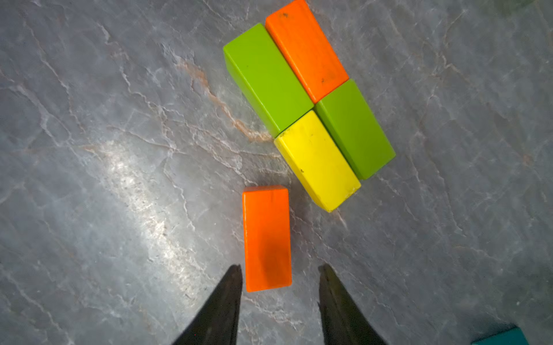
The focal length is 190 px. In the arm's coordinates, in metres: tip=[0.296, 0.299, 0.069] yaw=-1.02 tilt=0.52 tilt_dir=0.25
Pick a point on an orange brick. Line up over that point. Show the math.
Orange brick: pixel (266, 239)
Spot straight below the gripper: (270, 254)
Offset right in the picture ~ -0.002 m
Offset up in the picture ~ 0.010 m
Picture right, in the arm's axes = (cos(yaw), sin(yaw)) = (cos(-1.02), sin(-1.02)) = (0.523, -0.852)
Picture up, in the arm's axes = (-sin(yaw), cos(yaw)) = (0.852, 0.523)
Move = offset right * picture right + offset up * picture up = -0.002 * (0.523, -0.852) + 0.010 * (0.852, 0.523) = (0.007, 0.007) m
Target = tip + move = (0.296, 0.299) + (0.007, 0.007) = (0.303, 0.306) m
Length of the move = sqrt(0.007**2 + 0.007**2) = 0.010 m
Lined up already (within 0.02 m)? 0.010 < 0.02, so yes
